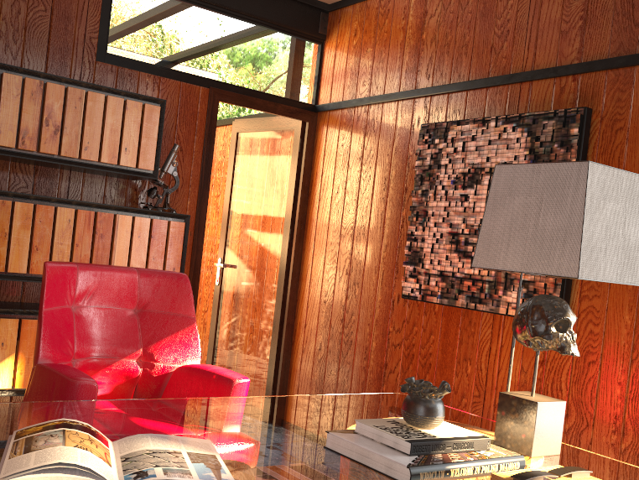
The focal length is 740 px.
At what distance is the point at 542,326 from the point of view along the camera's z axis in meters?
1.91

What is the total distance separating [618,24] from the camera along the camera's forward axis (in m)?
3.01

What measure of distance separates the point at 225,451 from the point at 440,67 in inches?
104

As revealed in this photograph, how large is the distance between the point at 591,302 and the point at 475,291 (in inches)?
20.8

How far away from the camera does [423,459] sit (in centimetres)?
158

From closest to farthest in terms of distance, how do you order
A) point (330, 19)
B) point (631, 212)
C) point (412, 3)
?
point (631, 212)
point (412, 3)
point (330, 19)

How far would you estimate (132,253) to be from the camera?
3521 mm

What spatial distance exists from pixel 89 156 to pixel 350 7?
1865 mm

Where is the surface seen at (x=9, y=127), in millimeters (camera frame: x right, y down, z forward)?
(-1335, -487, 3147)

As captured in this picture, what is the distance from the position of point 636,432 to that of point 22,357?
253 centimetres

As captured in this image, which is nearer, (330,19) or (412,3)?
(412,3)

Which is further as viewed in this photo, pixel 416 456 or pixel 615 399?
pixel 615 399

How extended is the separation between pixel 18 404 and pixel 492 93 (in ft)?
8.28

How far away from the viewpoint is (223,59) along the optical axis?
163 inches

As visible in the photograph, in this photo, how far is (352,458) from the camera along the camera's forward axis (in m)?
1.65

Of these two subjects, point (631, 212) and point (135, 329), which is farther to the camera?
point (135, 329)

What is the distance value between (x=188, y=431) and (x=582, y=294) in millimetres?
1880

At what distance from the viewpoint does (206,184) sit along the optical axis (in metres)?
4.09

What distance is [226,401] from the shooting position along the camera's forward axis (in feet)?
6.90

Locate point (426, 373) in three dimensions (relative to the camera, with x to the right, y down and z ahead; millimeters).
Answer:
(516, 644, 3620)

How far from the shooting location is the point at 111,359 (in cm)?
267

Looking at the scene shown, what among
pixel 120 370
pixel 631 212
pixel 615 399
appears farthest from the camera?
pixel 615 399

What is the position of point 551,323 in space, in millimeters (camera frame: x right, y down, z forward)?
(579, 209, 1892)
